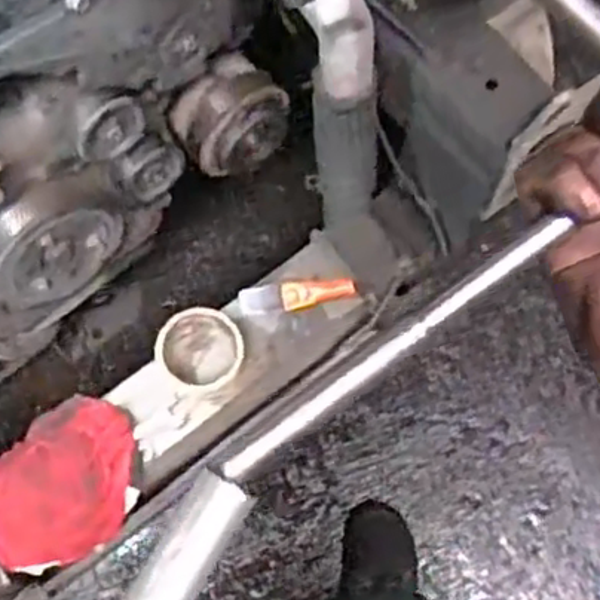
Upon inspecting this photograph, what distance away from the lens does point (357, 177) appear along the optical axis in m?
1.025

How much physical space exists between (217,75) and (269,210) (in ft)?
2.080

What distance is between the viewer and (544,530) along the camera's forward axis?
1440 mm

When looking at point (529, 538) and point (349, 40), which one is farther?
point (529, 538)

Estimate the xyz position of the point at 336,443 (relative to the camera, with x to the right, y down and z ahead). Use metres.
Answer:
(0.057, 0.233, 1.451)

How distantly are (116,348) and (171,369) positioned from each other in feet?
1.922

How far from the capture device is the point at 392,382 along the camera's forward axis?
146.7 cm

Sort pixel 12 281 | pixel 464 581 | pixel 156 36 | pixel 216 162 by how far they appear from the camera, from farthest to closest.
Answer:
pixel 464 581 → pixel 216 162 → pixel 12 281 → pixel 156 36

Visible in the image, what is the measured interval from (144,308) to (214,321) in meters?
0.605

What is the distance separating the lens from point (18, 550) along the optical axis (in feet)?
2.914

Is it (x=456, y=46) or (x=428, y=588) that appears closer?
(x=456, y=46)

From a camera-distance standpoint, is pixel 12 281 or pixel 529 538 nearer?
pixel 12 281

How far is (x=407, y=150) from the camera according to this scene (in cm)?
112.3

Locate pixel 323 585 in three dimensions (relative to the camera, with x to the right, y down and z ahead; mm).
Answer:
(35, 448, 1387)

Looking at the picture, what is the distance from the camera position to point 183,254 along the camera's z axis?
5.097 ft

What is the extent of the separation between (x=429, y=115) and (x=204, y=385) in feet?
1.330

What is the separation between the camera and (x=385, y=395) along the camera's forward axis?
1468 mm

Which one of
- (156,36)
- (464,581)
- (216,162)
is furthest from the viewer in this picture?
(464,581)

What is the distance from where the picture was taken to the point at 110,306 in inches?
59.66

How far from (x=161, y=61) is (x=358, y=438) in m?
0.800

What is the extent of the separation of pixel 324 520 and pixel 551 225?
112.5cm

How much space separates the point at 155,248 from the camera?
1532mm

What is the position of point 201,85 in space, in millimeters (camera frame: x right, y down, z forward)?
(-104, -221, 960)
